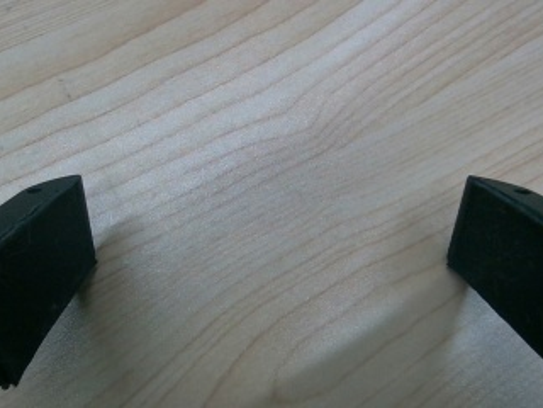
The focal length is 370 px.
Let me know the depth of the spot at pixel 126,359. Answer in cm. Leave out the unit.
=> 8.6
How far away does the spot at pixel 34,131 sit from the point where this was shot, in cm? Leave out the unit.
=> 10.6
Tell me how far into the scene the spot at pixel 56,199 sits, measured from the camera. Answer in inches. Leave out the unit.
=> 2.7
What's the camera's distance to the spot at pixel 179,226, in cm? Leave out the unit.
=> 9.9
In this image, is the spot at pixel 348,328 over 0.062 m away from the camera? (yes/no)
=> yes
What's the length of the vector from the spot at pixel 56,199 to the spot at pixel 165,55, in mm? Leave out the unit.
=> 70
